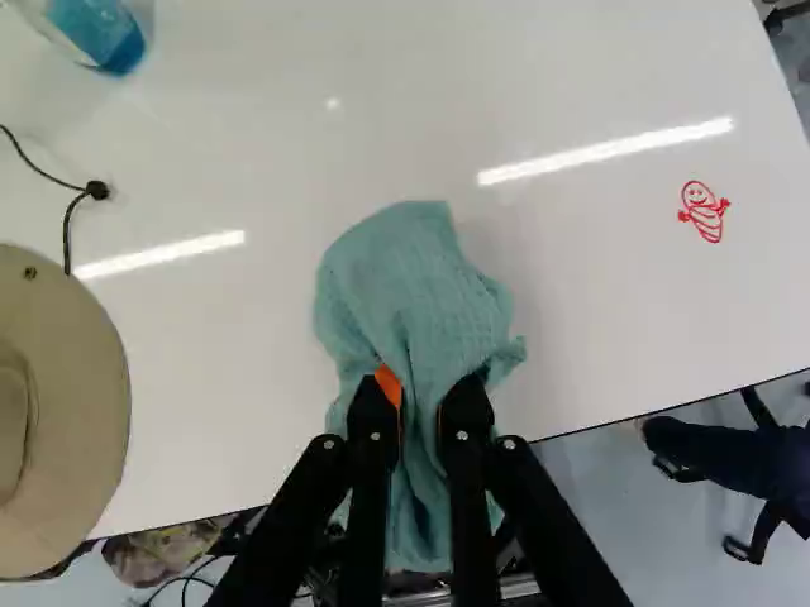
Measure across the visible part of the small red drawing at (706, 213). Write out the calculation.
Real span ≈ 4.3 cm
Endpoints: (681, 197), (722, 223)
Apparent span = √((722 - 681)² + (223 - 197)²) = 49 px
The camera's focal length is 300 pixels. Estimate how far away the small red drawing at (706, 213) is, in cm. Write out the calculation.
Depth = focal length × real span / apparent span = 300 × 4.3 / 49 = 26.3 cm
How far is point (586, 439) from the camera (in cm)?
100.6
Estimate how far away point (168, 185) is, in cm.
28.8
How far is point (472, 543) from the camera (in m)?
0.089
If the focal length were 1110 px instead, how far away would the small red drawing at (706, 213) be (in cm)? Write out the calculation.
Depth = focal length × real span / apparent span = 1110 × 4.3 / 49 = 97.4 cm
